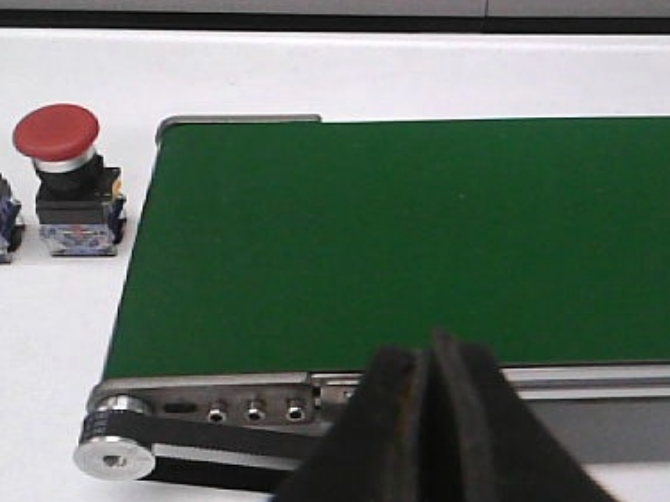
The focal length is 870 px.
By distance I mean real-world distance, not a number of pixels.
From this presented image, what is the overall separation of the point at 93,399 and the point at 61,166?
0.468 ft

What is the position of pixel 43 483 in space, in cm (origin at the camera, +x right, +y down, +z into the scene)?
(-11.9, 9.6, 38.5)

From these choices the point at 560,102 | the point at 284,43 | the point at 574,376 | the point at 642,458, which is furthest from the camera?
the point at 284,43

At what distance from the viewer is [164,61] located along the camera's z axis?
59.1cm

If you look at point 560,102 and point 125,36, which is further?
point 125,36

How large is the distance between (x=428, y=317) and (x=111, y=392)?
12.0 cm

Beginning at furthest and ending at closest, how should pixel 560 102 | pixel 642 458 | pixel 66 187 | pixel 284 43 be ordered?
pixel 284 43 > pixel 560 102 > pixel 66 187 > pixel 642 458

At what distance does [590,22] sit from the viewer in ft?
1.964

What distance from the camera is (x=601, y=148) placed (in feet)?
1.350

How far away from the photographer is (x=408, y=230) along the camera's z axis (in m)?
0.381

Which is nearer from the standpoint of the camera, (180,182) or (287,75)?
(180,182)

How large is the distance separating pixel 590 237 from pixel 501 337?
0.069 m

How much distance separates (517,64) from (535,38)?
0.036 metres

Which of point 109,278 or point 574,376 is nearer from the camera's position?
point 574,376

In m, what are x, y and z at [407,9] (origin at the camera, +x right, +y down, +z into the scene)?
(0.050, -0.169, 0.602)

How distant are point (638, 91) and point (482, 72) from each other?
10.4cm

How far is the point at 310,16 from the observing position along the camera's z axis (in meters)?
0.611

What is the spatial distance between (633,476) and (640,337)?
0.073 metres

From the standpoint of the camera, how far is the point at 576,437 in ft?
1.230

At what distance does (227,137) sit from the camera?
427 millimetres

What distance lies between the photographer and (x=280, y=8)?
0.607 meters

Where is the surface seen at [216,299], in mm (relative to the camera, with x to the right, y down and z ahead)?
(-47, 19, 358)

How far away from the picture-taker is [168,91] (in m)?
0.568
